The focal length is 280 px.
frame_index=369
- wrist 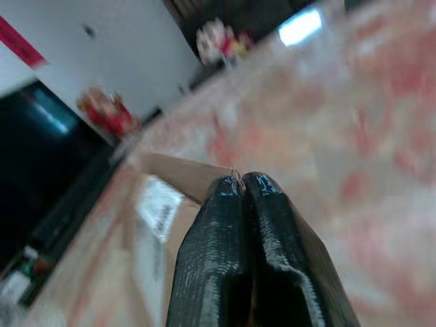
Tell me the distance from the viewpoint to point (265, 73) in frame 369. The depth is 57.0cm.
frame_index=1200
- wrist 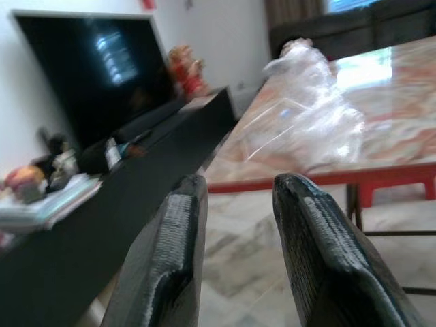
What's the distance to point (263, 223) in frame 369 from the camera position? 6.5cm from the camera.
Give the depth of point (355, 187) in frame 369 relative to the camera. The camera is 22.3cm from point (355, 187) in frame 369.
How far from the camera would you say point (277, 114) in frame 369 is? It's 40.1cm away.
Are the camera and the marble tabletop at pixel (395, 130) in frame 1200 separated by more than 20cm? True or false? True
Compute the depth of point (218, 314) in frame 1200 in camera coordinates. Depth: 102.0cm.
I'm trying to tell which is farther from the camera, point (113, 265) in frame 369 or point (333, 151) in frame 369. That would be point (113, 265) in frame 369.
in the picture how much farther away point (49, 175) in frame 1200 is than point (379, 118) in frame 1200 Estimated 54.5cm.
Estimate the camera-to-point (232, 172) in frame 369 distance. About 14.3cm from the camera.
